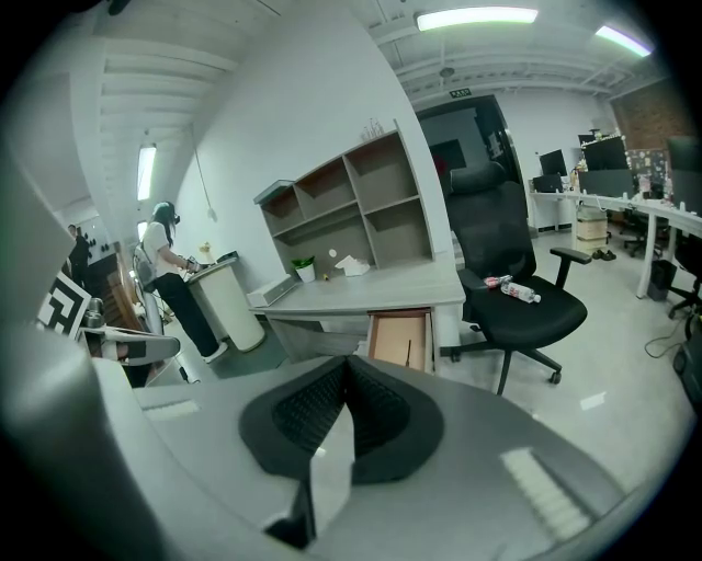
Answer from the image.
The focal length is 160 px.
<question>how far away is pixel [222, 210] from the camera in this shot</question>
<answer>1.39 m</answer>
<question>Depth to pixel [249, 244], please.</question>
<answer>1.36 m</answer>
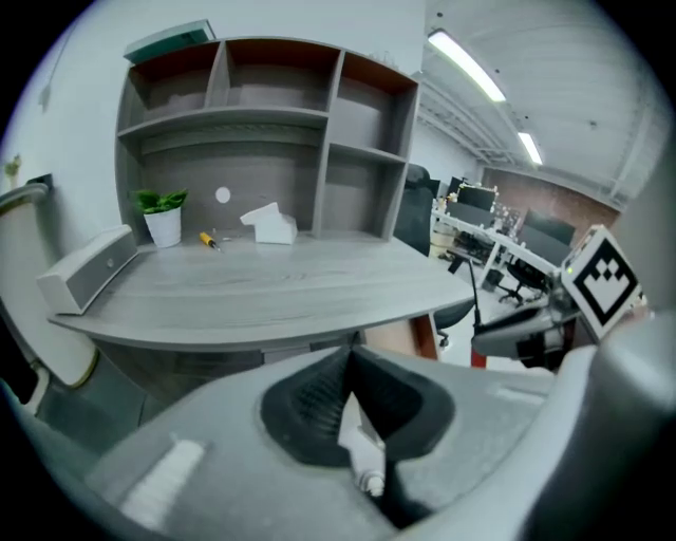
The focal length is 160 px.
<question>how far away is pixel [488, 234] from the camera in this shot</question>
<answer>1.69 m</answer>
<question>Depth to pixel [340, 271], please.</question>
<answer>0.34 m</answer>
